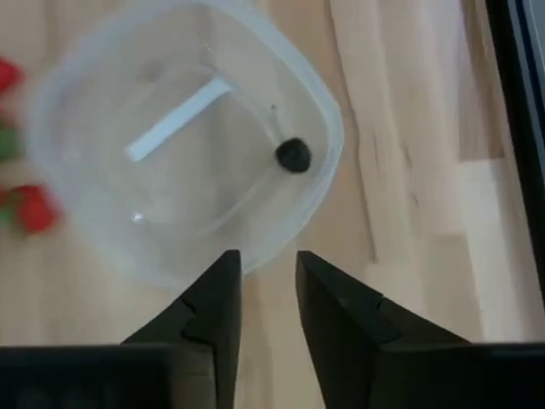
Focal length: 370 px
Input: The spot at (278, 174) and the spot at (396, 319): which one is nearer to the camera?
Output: the spot at (396, 319)
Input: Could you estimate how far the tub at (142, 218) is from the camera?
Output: roughly 25 cm
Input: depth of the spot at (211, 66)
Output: roughly 27 cm
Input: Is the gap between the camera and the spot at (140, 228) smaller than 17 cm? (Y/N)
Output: N
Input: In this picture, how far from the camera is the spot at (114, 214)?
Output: roughly 25 cm
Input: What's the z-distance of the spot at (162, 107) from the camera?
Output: roughly 26 cm
